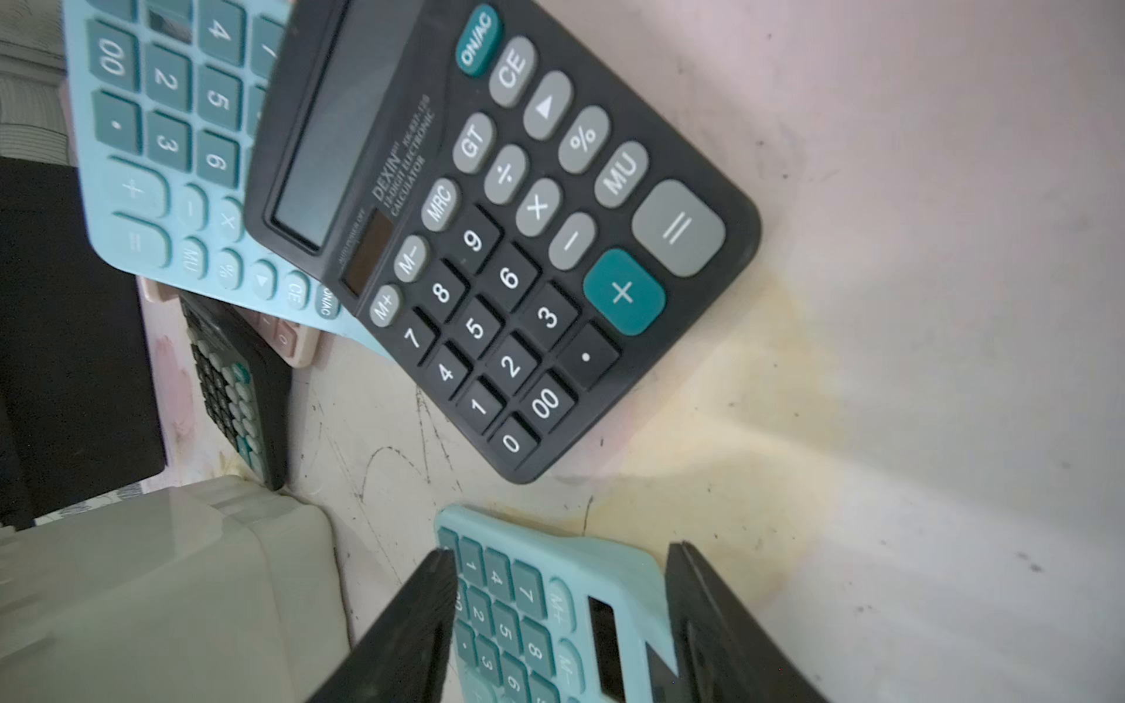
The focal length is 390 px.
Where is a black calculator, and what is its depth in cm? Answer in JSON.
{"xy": [498, 206], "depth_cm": 12.4}
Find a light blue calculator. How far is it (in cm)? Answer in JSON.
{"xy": [170, 62], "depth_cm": 14.3}
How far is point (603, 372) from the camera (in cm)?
12.2
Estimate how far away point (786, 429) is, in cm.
11.3
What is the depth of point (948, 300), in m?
0.091
